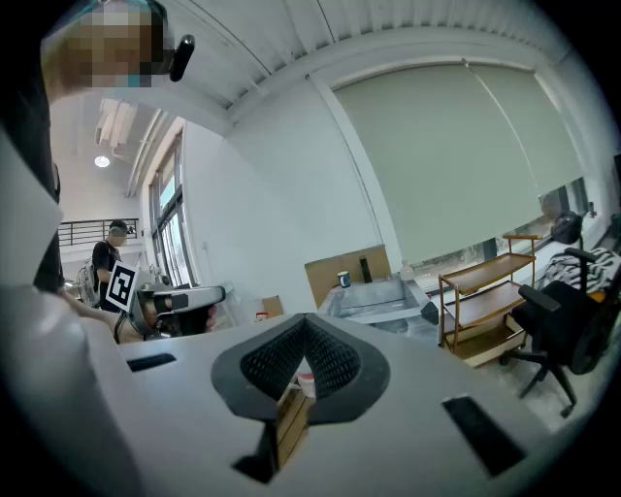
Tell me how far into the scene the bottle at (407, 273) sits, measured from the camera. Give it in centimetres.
The bottle at (407, 273) is at a depth of 70.0 cm.
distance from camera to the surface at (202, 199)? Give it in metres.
The surface at (202, 199) lies at roughly 1.654 m from the camera.
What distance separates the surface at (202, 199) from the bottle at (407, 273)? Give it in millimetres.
The bottle at (407, 273) lies at a distance from the surface at (202, 199) of about 2311 mm.
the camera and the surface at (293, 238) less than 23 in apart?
Nope.
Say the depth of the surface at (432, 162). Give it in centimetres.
The distance from the camera to the surface at (432, 162) is 86.7 cm.
